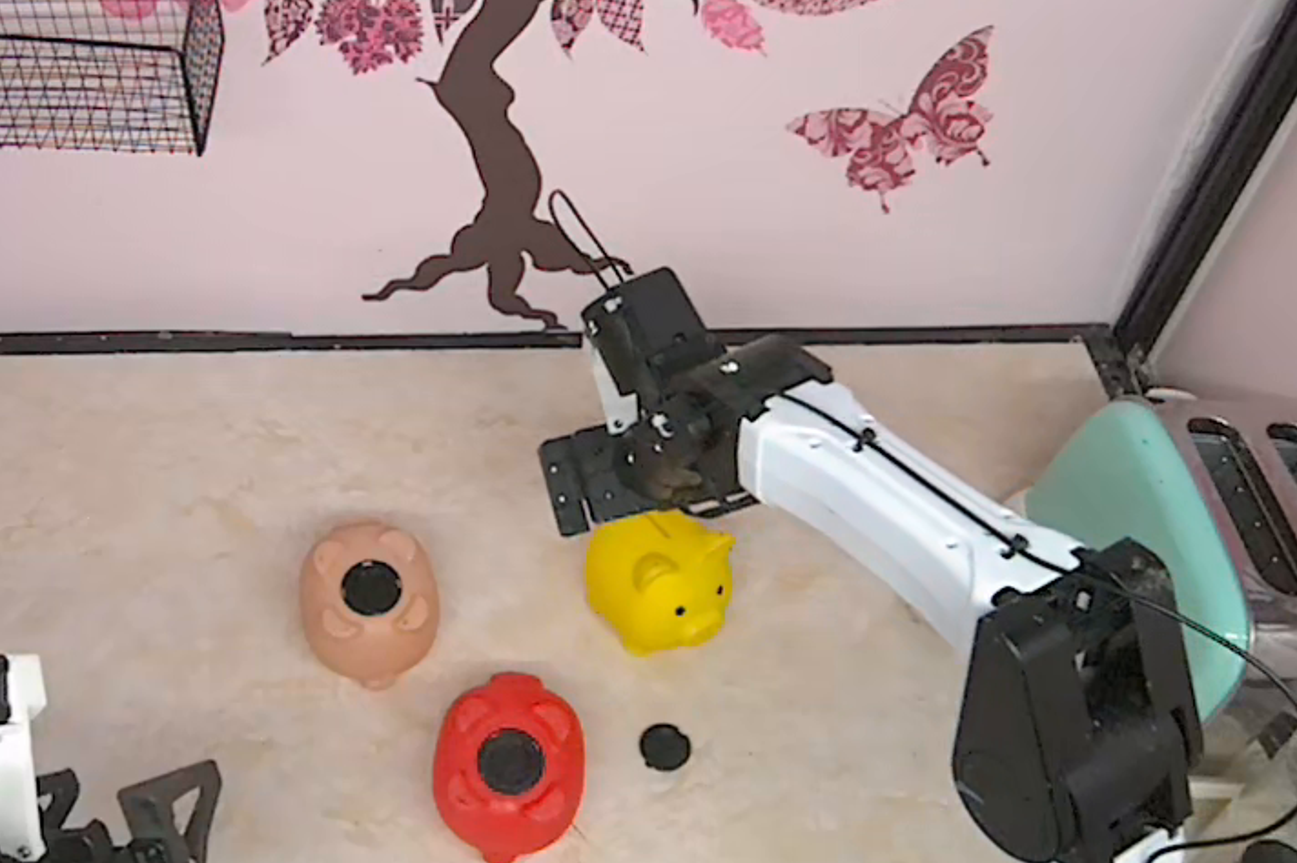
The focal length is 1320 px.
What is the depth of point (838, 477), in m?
0.65
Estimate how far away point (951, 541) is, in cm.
60.3
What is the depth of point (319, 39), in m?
1.05
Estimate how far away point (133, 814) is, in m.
0.59
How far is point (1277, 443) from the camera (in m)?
0.93
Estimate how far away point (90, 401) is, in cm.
119.2
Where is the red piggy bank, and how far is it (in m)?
(509, 760), 0.866 m
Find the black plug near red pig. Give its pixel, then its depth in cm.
(509, 760), 86.6 cm
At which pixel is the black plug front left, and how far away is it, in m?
(370, 587), 0.951 m
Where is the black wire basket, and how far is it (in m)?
(73, 48), 0.825 m
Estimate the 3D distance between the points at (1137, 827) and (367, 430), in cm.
71.8
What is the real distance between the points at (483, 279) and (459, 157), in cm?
13.9
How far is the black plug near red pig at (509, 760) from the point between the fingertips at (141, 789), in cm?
27.0
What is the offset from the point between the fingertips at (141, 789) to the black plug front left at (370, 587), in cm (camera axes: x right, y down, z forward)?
9.9, -7.9, 26.8
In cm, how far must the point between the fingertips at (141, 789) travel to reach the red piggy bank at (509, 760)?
27.0
